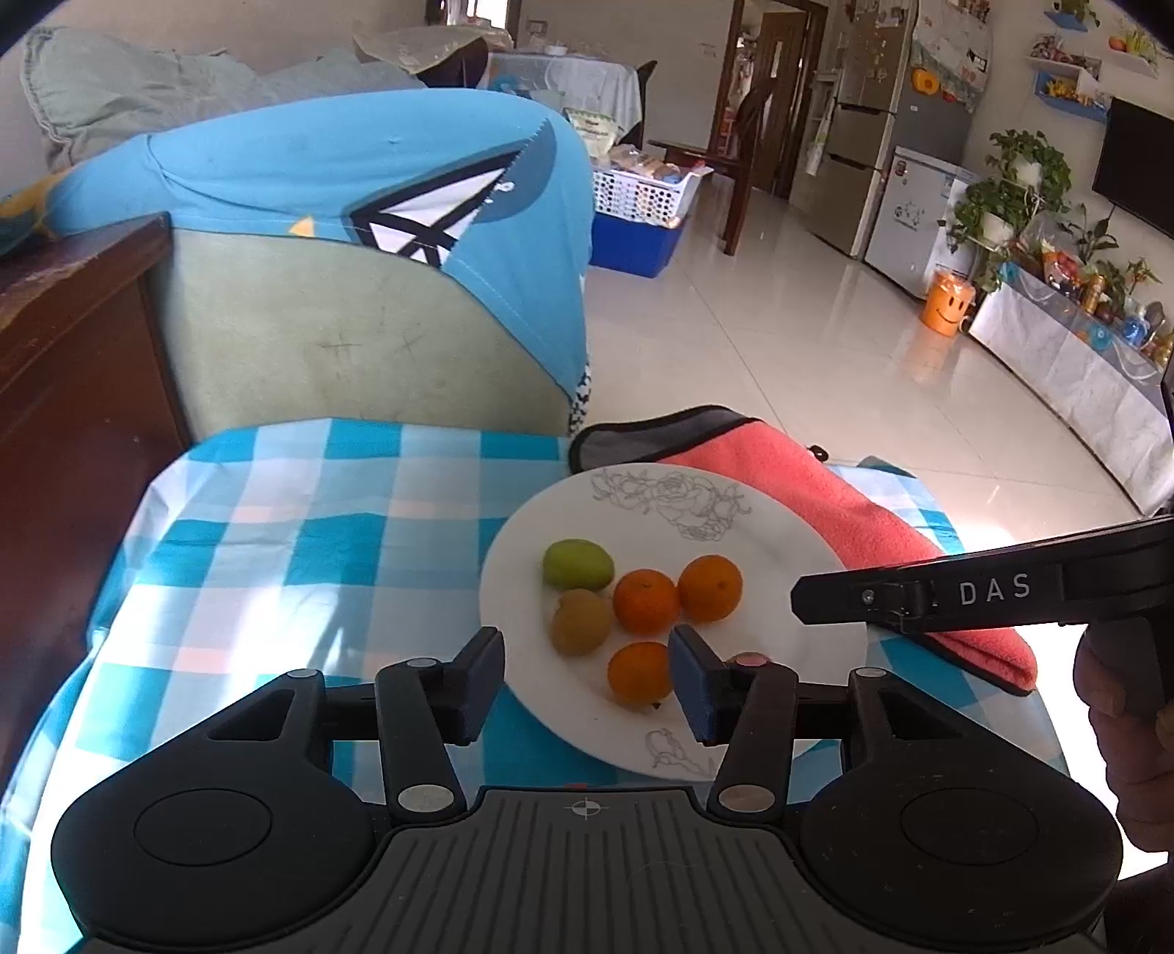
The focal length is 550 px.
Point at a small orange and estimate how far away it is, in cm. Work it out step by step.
Position in the image: (711, 581)
Opposite edges: (679, 596), (743, 580)
Apparent size = √((743 - 679)² + (596 - 580)²) = 66 px
Actual size ≈ 3.2 cm
Depth = focal length × actual size / apparent size = 550 × 3.2 / 66 = 26.7 cm
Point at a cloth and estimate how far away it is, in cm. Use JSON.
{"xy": [328, 544], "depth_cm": 29.4}
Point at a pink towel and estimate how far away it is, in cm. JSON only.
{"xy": [756, 455], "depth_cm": 35.9}
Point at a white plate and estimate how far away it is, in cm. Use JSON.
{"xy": [654, 514], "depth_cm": 33.0}
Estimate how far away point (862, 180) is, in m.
2.356
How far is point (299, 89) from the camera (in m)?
0.706
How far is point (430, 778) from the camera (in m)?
0.065
